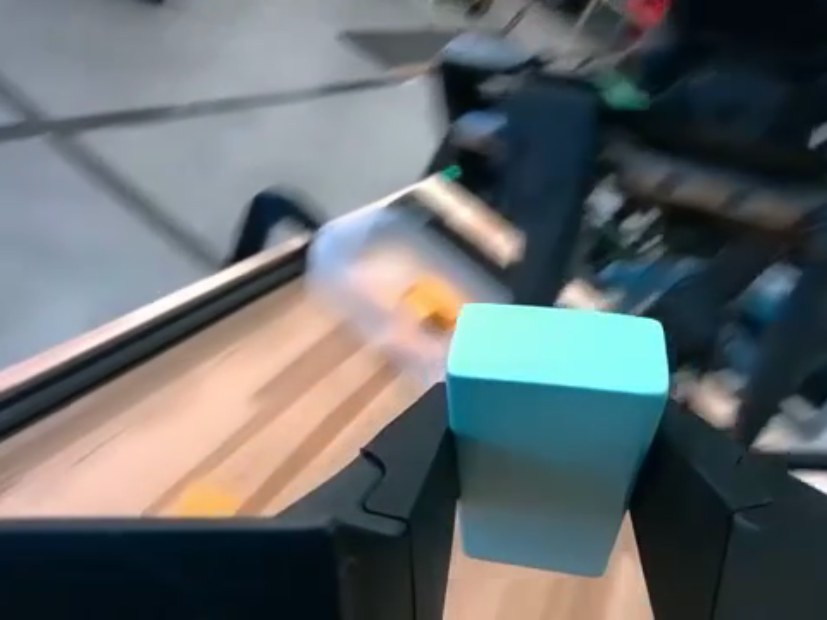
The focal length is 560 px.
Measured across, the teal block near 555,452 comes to 30mm.
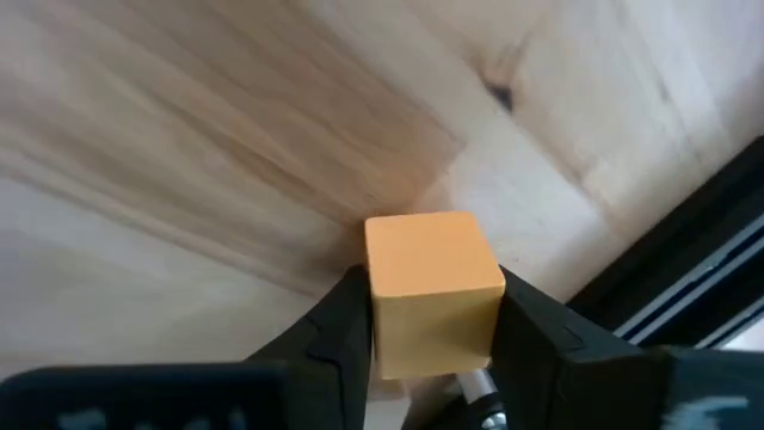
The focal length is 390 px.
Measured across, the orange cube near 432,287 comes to 29mm.
